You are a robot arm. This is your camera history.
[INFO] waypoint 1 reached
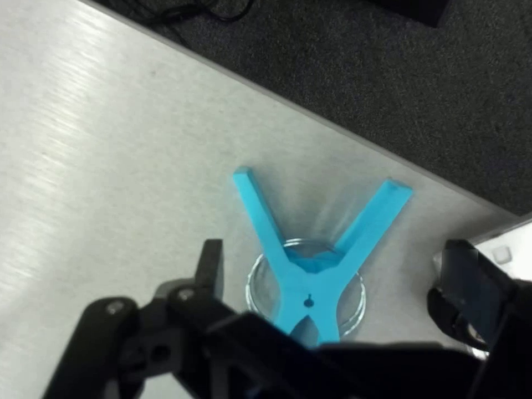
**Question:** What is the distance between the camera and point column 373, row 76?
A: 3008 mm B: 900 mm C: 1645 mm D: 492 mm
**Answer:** B

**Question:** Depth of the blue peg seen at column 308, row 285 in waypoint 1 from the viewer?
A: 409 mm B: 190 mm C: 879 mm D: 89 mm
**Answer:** B

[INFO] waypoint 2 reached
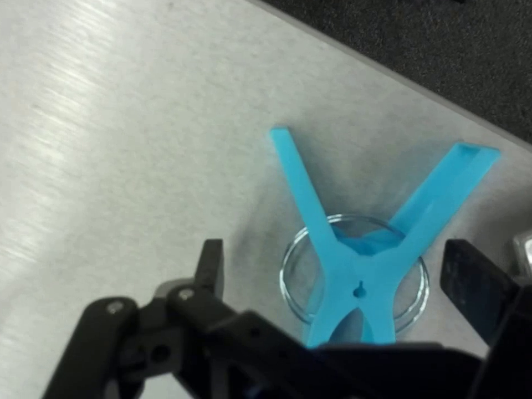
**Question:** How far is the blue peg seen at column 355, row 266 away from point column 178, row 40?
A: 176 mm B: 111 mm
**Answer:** B

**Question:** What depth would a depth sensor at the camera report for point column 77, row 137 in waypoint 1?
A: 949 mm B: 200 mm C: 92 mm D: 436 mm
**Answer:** B

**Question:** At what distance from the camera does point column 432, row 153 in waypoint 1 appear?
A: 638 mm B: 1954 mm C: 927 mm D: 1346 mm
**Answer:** C

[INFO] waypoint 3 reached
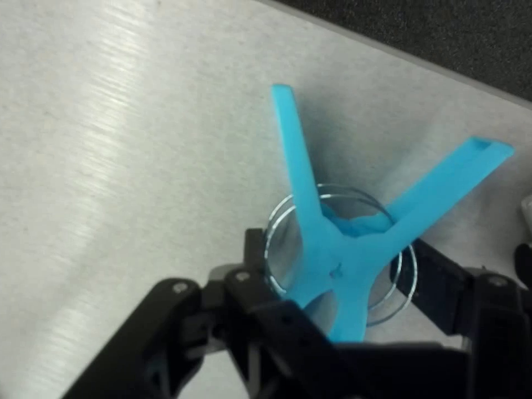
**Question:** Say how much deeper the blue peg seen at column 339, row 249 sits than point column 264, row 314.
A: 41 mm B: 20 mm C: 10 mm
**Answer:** A

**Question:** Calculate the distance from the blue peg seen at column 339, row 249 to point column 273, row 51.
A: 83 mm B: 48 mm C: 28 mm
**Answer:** A

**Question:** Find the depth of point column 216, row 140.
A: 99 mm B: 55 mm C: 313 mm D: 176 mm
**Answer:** D

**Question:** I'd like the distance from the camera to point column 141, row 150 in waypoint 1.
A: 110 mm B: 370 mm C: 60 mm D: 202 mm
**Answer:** D

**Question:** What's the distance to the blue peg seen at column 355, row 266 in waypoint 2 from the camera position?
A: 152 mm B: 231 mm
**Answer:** A

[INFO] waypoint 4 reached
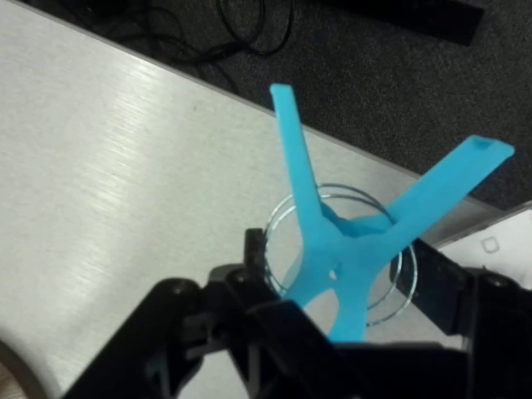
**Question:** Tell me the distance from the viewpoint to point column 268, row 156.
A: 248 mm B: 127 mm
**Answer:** A

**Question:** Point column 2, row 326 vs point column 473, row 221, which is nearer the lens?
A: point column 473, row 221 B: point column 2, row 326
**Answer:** A

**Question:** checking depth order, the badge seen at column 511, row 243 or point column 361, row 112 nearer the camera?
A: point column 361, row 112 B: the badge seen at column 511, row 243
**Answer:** B

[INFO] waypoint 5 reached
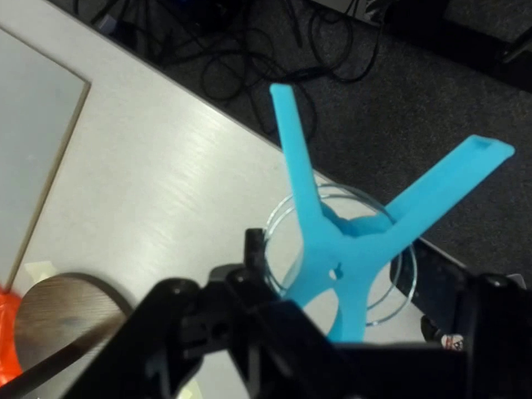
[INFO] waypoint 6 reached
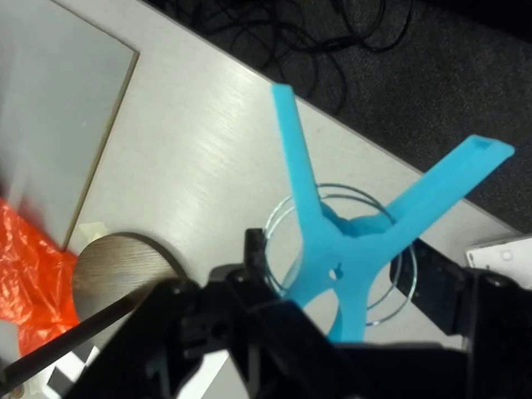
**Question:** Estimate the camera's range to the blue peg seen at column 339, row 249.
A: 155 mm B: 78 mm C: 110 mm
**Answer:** A

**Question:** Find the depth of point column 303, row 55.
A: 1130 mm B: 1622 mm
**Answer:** A

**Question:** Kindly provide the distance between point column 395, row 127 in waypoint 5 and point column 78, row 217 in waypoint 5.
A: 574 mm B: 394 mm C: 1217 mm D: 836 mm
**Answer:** D

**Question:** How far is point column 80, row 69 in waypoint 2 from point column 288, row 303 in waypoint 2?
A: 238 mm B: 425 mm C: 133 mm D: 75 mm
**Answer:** C

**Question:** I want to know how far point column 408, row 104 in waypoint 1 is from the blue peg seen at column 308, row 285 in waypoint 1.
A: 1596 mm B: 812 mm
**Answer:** B

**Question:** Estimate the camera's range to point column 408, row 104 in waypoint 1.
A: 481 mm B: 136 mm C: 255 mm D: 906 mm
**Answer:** D

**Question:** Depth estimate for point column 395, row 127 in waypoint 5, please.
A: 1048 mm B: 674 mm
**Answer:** A

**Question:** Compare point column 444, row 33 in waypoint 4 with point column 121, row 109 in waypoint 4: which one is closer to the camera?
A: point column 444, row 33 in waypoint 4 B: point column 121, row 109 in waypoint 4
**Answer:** B

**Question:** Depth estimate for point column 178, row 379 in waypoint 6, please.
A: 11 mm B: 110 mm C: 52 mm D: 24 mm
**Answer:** B

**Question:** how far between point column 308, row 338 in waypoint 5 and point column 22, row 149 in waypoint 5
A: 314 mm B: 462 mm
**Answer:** B

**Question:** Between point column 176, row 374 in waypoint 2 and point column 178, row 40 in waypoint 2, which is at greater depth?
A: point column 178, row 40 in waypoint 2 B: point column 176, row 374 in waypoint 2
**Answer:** A

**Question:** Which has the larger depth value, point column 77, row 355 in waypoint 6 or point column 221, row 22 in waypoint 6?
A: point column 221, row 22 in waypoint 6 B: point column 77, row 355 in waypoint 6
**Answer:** A

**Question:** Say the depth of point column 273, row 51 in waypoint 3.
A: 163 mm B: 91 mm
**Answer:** A

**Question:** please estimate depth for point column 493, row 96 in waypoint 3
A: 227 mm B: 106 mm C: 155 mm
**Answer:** C

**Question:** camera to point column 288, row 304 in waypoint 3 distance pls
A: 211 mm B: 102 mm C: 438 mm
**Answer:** B

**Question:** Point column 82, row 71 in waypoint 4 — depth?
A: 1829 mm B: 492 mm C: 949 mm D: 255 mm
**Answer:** D

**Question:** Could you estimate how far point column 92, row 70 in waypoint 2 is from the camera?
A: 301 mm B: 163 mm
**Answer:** B

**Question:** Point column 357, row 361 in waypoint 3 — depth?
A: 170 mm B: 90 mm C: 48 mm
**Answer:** B

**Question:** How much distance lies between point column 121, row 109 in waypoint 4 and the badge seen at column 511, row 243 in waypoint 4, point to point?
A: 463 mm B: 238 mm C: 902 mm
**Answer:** B

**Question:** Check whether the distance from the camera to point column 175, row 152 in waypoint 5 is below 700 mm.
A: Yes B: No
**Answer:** A

